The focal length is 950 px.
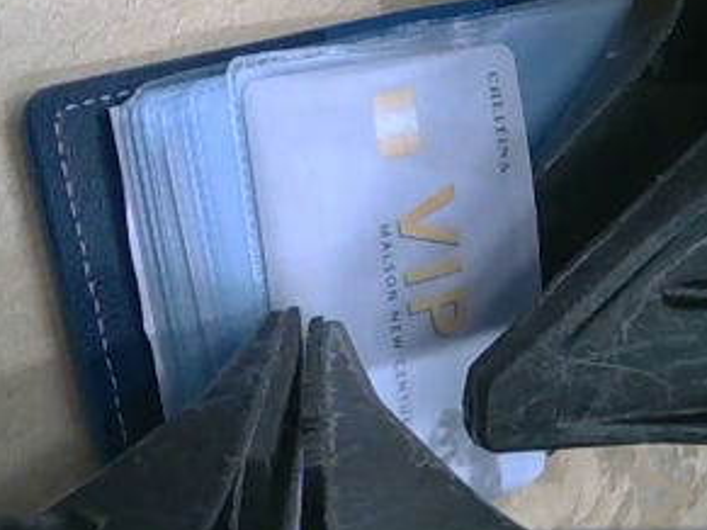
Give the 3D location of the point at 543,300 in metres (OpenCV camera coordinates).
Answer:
(0.029, 0.005, 0.146)

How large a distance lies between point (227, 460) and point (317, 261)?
66 millimetres

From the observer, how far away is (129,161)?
13.4 cm

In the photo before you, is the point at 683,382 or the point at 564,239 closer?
the point at 683,382

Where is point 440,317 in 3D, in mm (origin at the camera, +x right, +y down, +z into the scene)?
(15, 9, 167)

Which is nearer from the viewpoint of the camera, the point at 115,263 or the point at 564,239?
the point at 115,263

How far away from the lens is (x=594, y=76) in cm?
18.8

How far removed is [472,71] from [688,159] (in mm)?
41

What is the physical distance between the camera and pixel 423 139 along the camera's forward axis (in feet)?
0.527

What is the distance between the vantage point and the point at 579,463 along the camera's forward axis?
248 mm

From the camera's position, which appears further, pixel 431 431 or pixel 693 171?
pixel 431 431

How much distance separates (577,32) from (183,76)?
0.293 ft

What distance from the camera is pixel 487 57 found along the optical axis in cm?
16.6

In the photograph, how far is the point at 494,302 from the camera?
6.80 inches

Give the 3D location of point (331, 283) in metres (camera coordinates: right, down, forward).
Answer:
(-0.004, 0.003, 0.155)

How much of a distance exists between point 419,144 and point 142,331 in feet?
0.182

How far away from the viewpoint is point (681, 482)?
0.293m

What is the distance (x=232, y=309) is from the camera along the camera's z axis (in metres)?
0.146

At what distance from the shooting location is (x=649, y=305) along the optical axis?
0.143m

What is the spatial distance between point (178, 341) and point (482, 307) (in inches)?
2.25

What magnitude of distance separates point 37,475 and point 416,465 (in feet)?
0.235
